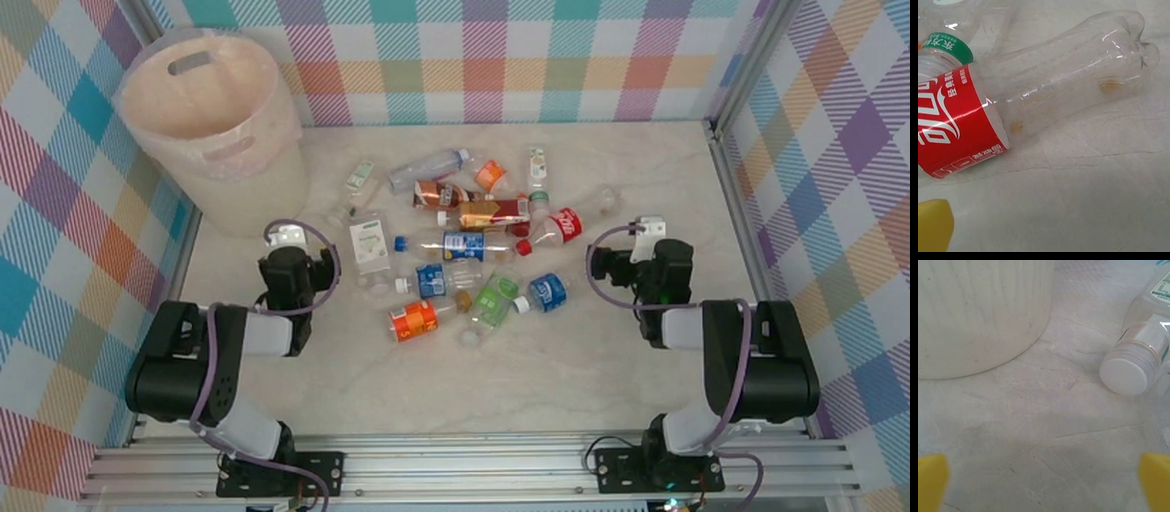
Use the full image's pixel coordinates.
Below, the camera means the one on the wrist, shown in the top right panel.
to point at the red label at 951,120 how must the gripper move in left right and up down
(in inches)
left by 2.7 in and up by 0.2 in

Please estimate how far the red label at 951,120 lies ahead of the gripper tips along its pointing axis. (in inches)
2.3 in

